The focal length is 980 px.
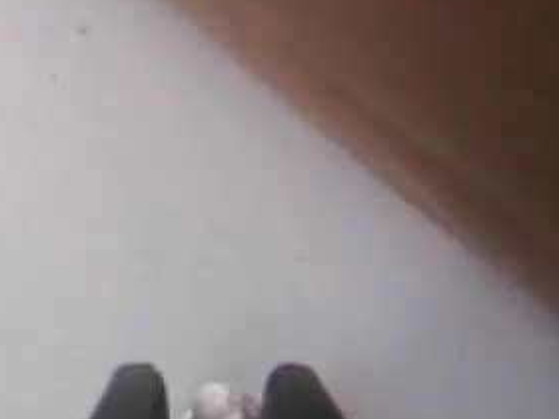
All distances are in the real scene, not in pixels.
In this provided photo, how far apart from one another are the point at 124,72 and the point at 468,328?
2.39 inches

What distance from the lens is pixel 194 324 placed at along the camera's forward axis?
138mm

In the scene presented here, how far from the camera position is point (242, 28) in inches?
5.57

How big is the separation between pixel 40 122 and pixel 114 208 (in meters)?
0.02

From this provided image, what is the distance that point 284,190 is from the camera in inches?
5.52

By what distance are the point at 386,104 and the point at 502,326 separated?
35mm

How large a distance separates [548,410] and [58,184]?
76 millimetres

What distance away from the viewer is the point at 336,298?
0.460ft

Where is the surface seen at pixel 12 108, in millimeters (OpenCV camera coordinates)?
(-38, -14, 137)

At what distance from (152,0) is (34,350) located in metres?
0.05

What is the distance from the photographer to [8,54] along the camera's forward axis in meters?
0.14

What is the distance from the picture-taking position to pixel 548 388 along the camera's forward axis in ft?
0.47

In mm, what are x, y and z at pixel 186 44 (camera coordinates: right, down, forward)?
(-13, -24, 140)

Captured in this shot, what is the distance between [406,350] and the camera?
14.1 cm

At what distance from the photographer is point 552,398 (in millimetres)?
142

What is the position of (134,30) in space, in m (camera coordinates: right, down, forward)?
(-0.021, -0.026, 0.139)

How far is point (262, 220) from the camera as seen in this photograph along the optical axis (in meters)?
0.14
